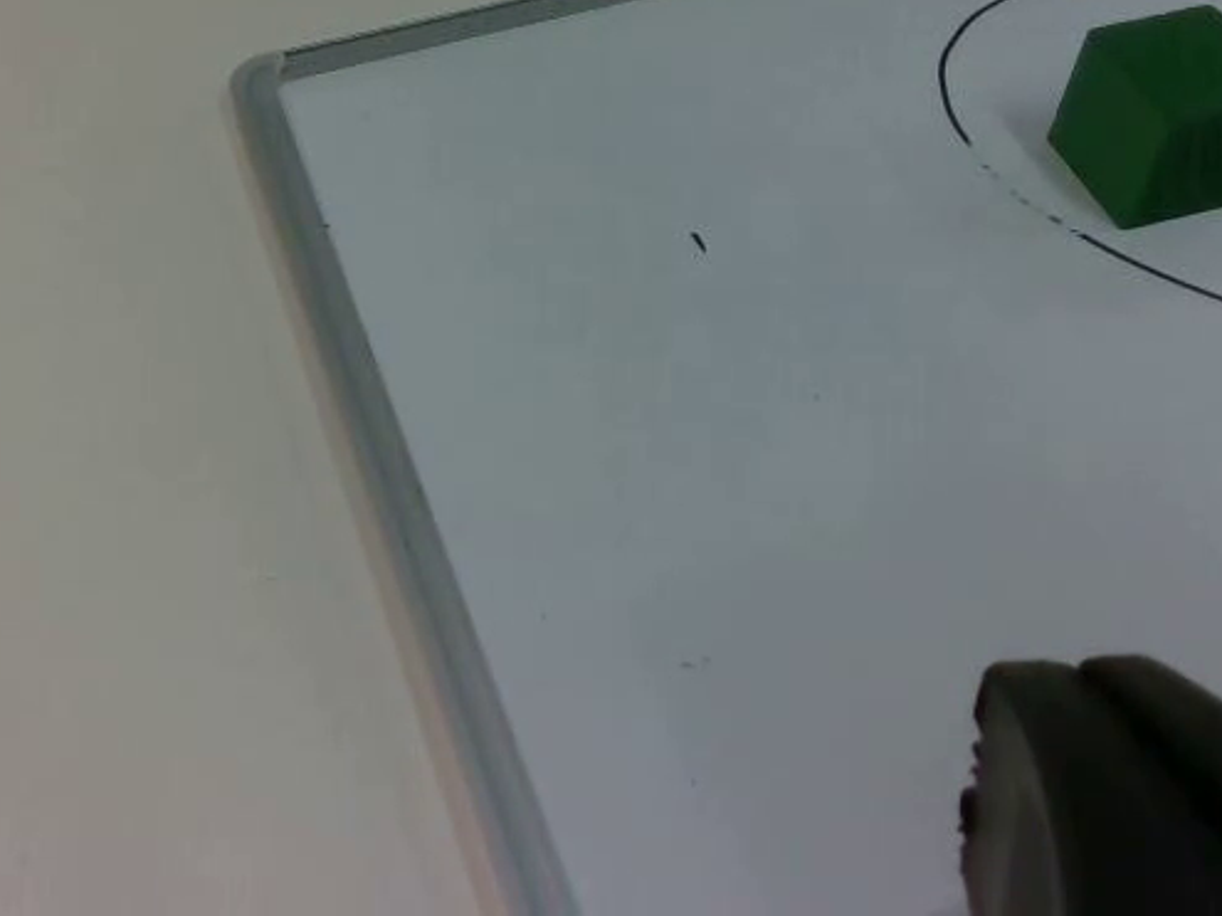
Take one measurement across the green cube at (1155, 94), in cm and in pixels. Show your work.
Actual size ≈ 6.9 cm
Opposite edges: (1138, 17), (1182, 217)
Size in the image = √((1182 − 1138)² + (217 − 17)²) = 205 px
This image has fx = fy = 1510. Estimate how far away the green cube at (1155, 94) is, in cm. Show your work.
Distance = focal length × actual size / size in the image = 1510 × 6.9 / 205 = 50.8 cm
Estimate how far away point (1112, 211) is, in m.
0.52
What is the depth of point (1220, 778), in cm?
9.7
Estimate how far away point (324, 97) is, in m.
0.58
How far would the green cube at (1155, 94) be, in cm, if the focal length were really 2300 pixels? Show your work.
Distance = focal length × actual size / size in the image = 2300 × 6.9 / 205 = 77.4 cm
